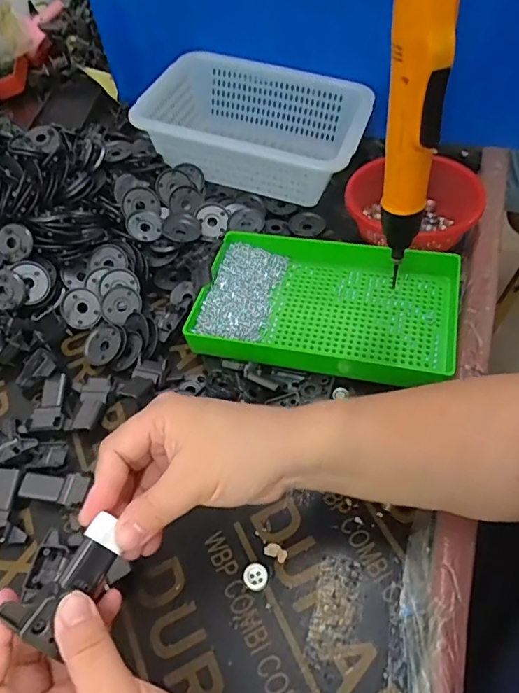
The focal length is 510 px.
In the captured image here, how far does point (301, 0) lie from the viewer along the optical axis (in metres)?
0.579

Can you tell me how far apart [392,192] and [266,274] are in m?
0.188

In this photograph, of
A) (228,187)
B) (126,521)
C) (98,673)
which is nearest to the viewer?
(98,673)

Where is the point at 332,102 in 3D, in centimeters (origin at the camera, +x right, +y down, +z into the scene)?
(9.5, -31.6, 65.4)

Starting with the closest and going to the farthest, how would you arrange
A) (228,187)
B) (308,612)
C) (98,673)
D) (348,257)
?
1. (98,673)
2. (308,612)
3. (348,257)
4. (228,187)

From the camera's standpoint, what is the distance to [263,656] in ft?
1.128

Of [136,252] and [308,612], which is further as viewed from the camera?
[136,252]

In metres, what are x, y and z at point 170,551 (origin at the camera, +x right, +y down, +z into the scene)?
(-0.069, 0.159, 0.393)

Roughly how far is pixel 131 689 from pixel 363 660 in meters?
0.168

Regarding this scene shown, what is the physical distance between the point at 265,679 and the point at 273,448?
16.6cm

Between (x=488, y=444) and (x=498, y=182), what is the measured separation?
40.5 cm

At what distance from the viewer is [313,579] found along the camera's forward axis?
0.370 metres

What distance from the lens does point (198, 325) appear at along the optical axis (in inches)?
19.35

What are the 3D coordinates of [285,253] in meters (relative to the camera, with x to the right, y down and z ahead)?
(0.028, -0.101, 0.549)

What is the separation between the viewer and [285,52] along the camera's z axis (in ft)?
2.244

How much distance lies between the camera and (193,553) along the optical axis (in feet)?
1.279

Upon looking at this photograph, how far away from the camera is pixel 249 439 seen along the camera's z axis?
0.295m

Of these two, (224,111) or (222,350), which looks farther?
(224,111)

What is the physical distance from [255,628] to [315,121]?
1.973 ft

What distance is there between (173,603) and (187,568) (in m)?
0.025

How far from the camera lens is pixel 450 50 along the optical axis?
293 millimetres

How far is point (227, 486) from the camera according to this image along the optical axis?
29.4 cm

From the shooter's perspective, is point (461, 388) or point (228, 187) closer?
point (461, 388)
